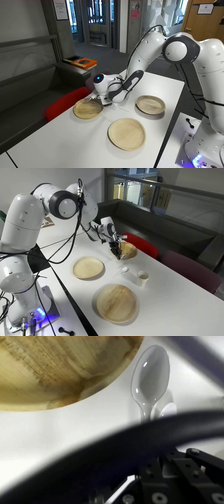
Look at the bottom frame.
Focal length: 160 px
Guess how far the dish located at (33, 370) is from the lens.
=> 16.2 centimetres.
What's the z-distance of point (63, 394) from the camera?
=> 16.3 centimetres.
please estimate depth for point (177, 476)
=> 9.3 centimetres.
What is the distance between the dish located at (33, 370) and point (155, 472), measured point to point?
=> 14.9 centimetres.
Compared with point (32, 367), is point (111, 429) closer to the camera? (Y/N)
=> N.
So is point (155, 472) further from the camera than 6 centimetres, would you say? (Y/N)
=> Y.
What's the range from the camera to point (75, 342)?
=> 17.1 centimetres.
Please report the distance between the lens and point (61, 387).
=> 16.9 centimetres.
